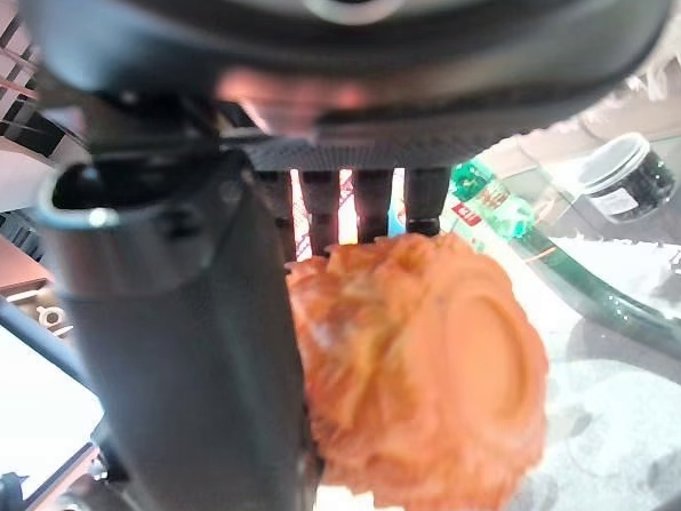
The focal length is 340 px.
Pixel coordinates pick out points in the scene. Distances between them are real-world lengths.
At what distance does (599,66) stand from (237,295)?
0.064m

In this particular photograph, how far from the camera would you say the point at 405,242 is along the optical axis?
108 mm

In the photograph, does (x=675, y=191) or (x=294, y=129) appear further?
(x=675, y=191)

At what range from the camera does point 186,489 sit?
6.8cm

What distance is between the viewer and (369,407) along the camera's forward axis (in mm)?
88

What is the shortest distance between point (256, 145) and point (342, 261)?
0.169 ft

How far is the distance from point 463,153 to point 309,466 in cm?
8.1

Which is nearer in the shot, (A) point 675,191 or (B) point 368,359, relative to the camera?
(B) point 368,359

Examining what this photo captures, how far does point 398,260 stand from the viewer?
10.5cm

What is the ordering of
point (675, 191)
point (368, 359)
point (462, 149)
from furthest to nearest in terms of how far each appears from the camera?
point (675, 191) > point (368, 359) > point (462, 149)

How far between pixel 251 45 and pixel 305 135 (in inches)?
0.69

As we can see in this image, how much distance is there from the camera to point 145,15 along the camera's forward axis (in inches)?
1.71

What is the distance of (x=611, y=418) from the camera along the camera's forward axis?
264mm

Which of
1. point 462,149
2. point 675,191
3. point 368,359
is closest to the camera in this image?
point 462,149

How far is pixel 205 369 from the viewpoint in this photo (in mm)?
60

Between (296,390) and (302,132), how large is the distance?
5.5 centimetres

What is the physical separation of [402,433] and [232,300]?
0.058 meters

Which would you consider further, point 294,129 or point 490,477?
point 490,477

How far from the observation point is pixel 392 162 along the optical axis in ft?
0.263

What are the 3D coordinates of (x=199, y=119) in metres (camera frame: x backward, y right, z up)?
(-0.054, -0.022, 0.021)

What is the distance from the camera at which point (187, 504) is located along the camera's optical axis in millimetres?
69

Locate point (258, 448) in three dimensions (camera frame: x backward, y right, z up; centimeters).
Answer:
(-6.8, -1.7, -3.9)

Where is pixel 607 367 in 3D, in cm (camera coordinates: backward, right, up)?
(-29.5, 23.0, -9.7)
